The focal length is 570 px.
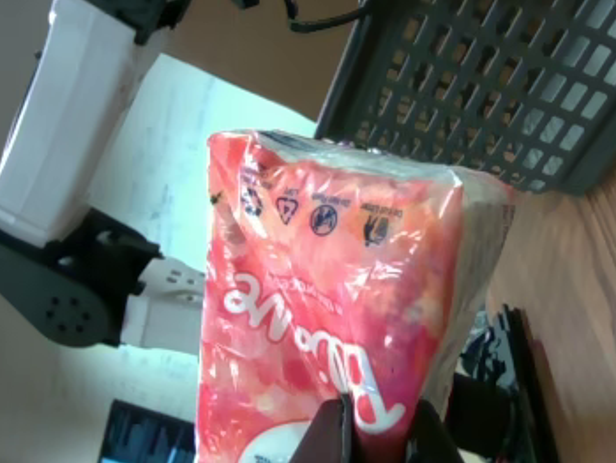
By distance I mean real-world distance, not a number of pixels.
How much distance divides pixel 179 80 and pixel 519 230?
271.0cm

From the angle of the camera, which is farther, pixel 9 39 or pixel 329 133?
pixel 9 39

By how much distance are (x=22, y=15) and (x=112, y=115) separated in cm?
320.5

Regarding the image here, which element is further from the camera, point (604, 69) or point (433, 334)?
point (604, 69)

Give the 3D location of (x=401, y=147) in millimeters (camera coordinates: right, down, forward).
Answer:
(90, -80, 539)

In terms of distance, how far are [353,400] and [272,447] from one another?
0.028 meters

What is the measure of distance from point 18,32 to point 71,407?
2683 millimetres

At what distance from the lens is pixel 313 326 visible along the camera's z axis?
0.092m

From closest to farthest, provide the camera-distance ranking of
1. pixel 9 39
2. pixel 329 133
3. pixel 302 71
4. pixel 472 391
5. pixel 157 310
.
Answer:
pixel 157 310 < pixel 472 391 < pixel 329 133 < pixel 302 71 < pixel 9 39

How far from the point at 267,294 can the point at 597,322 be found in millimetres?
440

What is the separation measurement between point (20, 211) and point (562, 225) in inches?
19.26

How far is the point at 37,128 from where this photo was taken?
0.395 m

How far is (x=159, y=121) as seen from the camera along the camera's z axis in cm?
320.5

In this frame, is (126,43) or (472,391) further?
(472,391)

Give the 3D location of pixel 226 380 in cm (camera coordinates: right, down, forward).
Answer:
(-1.4, 2.7, 10.9)

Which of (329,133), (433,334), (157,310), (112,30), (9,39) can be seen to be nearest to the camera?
(433,334)

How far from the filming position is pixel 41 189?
41.7cm

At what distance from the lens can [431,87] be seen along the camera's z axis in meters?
0.495

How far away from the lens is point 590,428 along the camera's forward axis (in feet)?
1.367

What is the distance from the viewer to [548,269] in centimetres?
57.2

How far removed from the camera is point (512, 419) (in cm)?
48.0

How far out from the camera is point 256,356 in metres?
0.103

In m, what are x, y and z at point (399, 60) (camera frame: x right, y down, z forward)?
(0.081, -0.149, 0.491)
